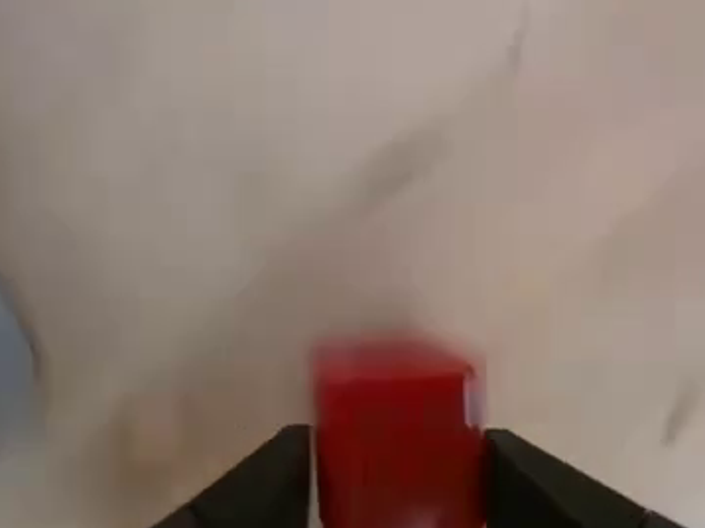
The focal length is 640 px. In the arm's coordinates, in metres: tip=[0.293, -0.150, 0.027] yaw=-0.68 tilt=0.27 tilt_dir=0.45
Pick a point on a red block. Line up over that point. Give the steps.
Red block: pixel (396, 483)
Spot straight below the gripper: (393, 454)
Error right in the picture ≈ -0.002 m
Error up in the picture ≈ -0.002 m
Picture right, in the arm's axes = (cos(yaw), sin(yaw)) = (cos(-0.68), sin(-0.68)) = (0.778, -0.629)
Picture up, in the arm's axes = (-sin(yaw), cos(yaw)) = (0.629, 0.778)
Move = error right · picture right + error up · picture up = -0.002 · (0.778, -0.629) + (-0.002) · (0.629, 0.778) = (-0.003, 0.000) m
Target = tip + move = (0.293, -0.150) + (-0.003, 0.000) = (0.290, -0.150) m
Distance to move = √((-0.003)² + 0.000²) = 0.003 m
Lined up already (within 0.02 m)? 0.003 < 0.02, so yes
